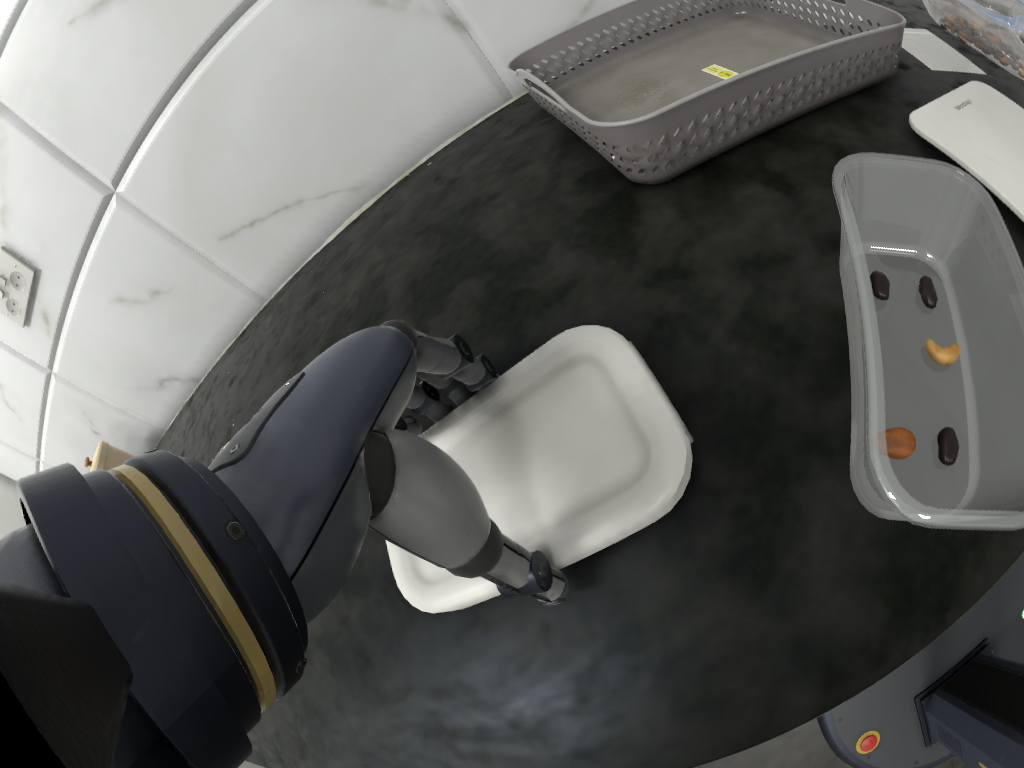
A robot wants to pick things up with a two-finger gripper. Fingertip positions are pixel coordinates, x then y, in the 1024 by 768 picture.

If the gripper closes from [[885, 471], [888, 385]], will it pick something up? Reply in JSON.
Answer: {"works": false, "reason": "misses"}

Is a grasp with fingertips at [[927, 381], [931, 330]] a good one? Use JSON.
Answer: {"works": true}

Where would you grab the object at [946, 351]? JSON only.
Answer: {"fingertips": [[934, 328], [934, 389]]}

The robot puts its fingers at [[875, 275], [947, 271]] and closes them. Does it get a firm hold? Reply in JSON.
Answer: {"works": false, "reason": "slips"}

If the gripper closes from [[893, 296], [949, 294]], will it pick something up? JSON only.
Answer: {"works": true}

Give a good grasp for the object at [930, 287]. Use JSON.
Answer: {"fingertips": [[900, 299], [945, 296]]}

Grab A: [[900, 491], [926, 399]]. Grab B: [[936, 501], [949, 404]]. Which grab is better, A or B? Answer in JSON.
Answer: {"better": "B", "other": "misses"}

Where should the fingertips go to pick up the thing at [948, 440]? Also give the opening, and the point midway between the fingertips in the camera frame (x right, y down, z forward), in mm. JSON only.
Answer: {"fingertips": [[916, 454], [968, 447]], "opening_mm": 32, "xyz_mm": [188, 29, 103]}

